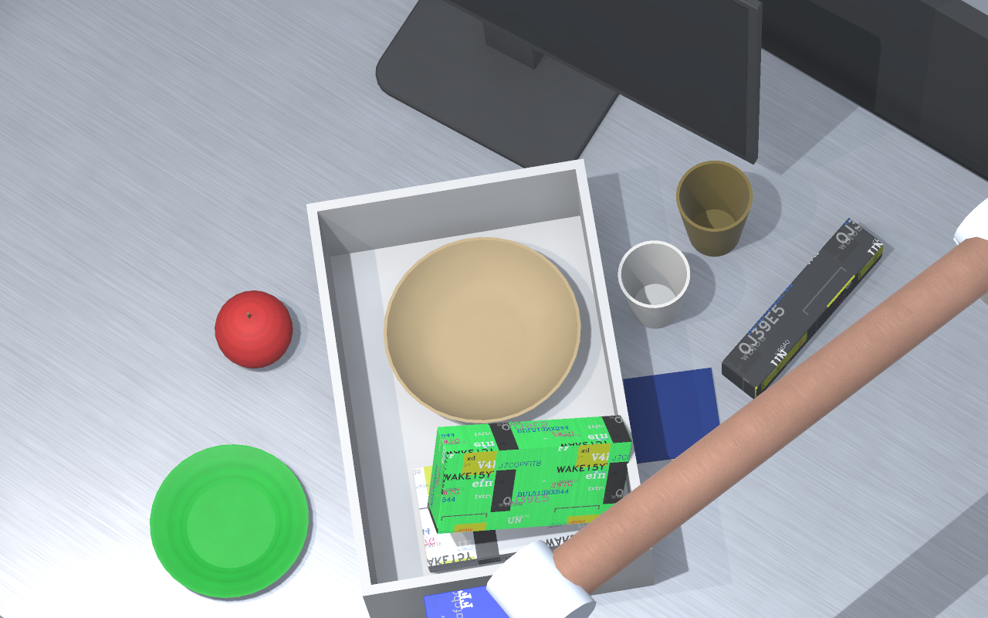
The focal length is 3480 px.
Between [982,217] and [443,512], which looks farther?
[443,512]

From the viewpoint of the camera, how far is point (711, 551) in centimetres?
320.5

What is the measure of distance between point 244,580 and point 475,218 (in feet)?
1.333

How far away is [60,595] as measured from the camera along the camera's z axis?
3.227m

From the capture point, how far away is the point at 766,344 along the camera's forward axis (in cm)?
323.2

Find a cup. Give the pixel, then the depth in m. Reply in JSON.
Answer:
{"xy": [714, 205], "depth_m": 3.310}

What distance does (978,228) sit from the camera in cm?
272.2

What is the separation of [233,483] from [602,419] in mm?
370

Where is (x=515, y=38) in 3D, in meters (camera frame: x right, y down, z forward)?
(0.020, -0.256, 3.295)

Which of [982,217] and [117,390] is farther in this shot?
[117,390]

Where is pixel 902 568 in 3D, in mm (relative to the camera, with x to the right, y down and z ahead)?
(375, 237, 3188)

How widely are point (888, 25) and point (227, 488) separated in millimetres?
749

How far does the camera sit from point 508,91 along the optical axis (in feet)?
11.038

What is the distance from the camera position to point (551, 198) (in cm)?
327.1

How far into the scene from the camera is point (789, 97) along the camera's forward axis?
3.355 meters

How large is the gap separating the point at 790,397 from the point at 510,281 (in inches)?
26.18

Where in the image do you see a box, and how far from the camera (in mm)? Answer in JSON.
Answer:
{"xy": [802, 309], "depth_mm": 3242}

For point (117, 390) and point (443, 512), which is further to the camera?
point (117, 390)

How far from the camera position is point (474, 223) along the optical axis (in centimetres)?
330.1
